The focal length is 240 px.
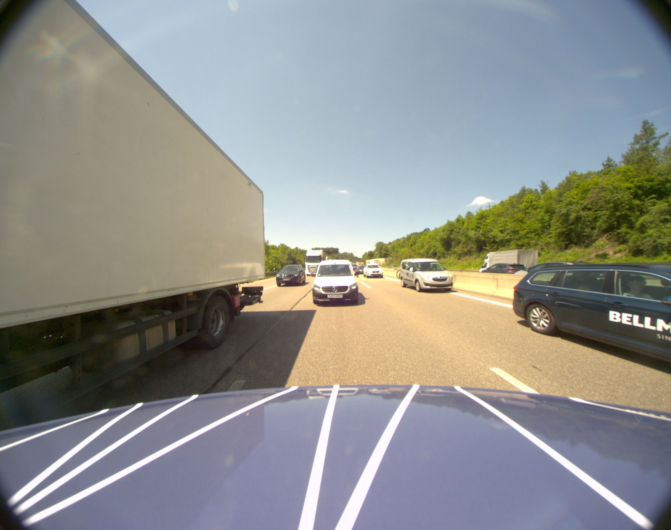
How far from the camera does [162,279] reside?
3.10m

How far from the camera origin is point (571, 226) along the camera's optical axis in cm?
3657

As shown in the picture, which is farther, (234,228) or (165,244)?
(234,228)

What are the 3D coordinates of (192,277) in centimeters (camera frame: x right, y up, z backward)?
(-229, -15, -375)

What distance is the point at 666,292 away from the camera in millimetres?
3050

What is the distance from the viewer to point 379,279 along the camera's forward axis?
84.3 feet

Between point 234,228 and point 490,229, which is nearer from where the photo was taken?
point 234,228

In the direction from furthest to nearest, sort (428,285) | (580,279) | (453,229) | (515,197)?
(453,229) > (515,197) > (428,285) > (580,279)

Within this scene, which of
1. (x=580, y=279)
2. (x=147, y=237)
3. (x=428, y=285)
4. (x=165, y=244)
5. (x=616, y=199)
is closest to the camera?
(x=147, y=237)

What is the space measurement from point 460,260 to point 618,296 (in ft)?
232

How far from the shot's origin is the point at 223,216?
16.0 feet

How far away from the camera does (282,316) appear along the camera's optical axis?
7889 millimetres

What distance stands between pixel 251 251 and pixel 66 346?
4.16 metres

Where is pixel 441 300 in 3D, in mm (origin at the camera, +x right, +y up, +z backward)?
(4647, -1430, -10422)

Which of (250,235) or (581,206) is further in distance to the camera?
(581,206)

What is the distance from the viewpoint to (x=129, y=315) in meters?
2.59

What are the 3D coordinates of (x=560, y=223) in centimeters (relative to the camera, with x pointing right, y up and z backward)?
(3537, 687, -3724)

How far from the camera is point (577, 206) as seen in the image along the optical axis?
3562 cm

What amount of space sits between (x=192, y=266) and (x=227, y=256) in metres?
1.22

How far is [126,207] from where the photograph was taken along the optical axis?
2605 mm

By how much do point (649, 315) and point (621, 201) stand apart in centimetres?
3921

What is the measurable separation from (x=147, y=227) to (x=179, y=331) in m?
1.82

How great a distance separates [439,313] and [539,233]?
166 ft
